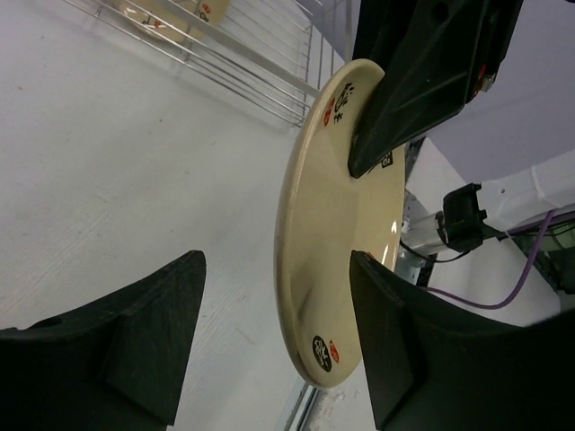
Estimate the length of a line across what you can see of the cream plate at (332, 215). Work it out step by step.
Real span ≈ 13.6 cm
Opposite edges: (317, 386), (360, 59)
Span in pixels = √((360 - 317)² + (386 - 59)²) = 330 px
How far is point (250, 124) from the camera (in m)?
0.513
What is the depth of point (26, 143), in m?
0.337
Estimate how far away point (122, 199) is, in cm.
37.4
